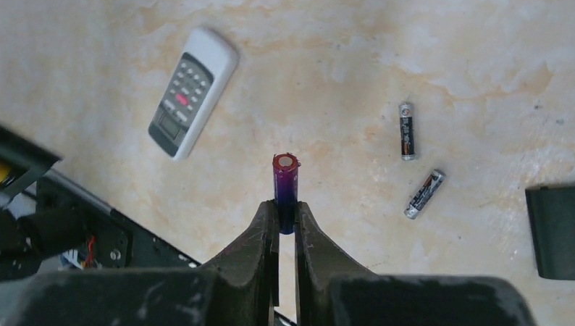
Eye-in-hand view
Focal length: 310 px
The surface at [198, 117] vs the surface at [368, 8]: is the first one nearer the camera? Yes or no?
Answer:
No
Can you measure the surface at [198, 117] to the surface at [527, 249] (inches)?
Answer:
11.6
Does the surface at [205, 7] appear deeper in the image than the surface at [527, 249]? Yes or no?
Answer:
Yes
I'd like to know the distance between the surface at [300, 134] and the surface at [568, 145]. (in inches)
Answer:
7.5
